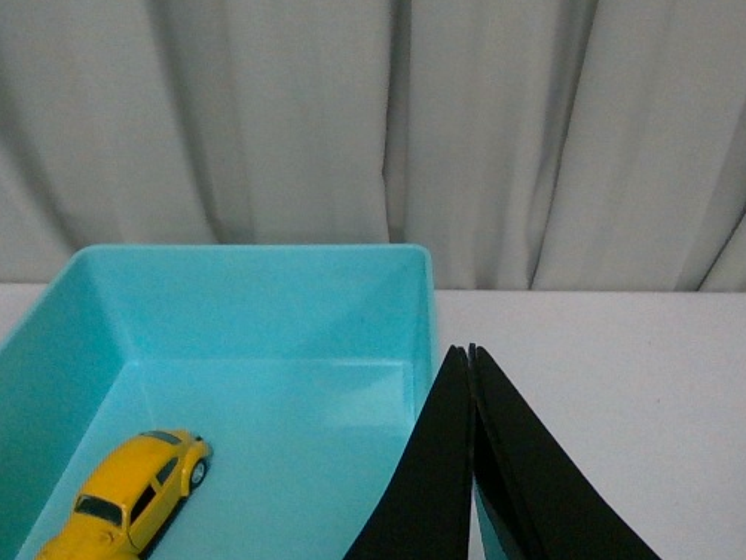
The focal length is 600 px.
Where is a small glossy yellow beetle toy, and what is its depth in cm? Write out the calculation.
Location: (124, 504)
Opposite edges: (85, 483), (159, 535)
Span in the image = sqrt((159 - 85)^2 + (535 - 483)^2) = 90 px
True span: about 4.9 cm
Distance = focal length * true span / span in the image = 600 * 4.9 / 90 = 32.7 cm
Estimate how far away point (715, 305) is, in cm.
51.7
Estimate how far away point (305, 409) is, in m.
0.415
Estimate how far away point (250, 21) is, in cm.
38.9
